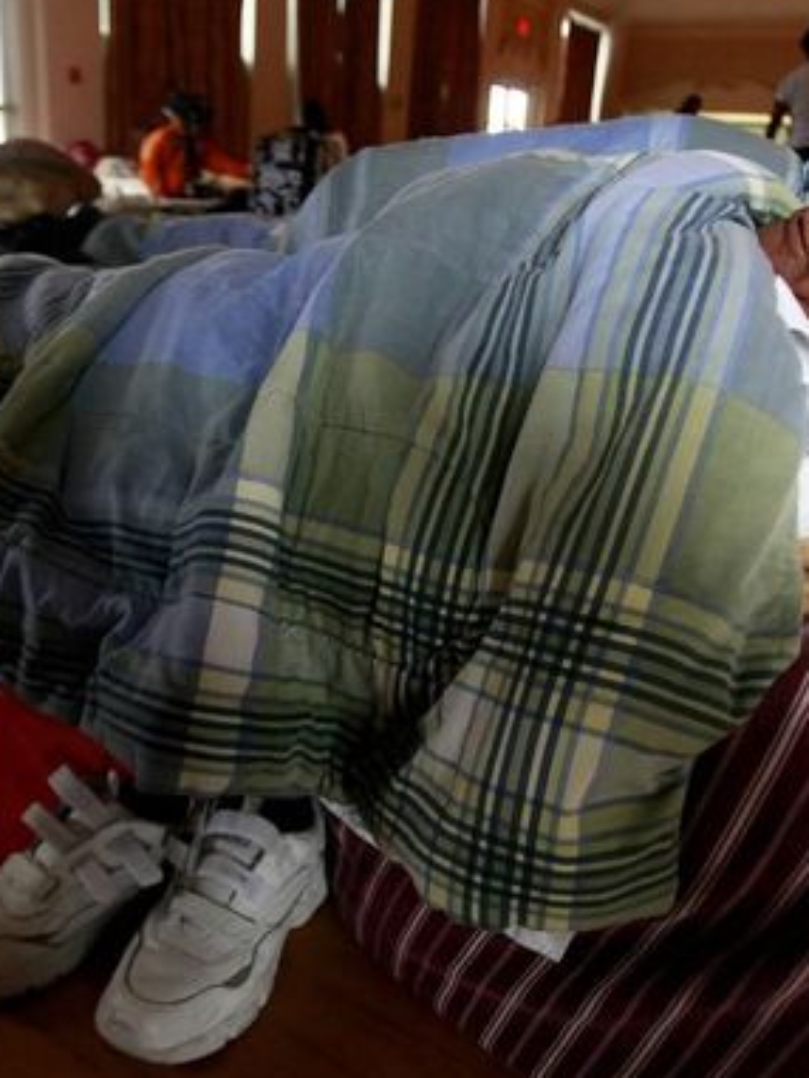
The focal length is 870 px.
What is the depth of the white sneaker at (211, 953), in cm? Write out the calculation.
Edge pixels: (315, 819), (173, 1066)
Actual size across the line of sight ≈ 27.5 cm
Apparent size = √((315 − 173)² + (1066 − 819)²) = 285 px
Depth = focal length × actual size ÷ apparent size = 870 × 27.5 ÷ 285 = 83.9 cm
